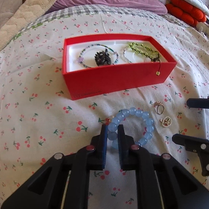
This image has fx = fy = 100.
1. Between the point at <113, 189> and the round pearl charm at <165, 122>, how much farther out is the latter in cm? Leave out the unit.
4.7
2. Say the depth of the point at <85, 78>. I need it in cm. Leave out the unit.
12.0
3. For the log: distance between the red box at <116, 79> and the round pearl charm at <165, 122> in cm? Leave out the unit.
10.5
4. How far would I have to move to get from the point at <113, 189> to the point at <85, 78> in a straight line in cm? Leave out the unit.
14.4
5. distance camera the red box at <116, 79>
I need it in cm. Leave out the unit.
13.8
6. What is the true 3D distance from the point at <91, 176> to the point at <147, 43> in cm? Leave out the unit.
25.4
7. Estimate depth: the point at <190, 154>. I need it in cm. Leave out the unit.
11.6
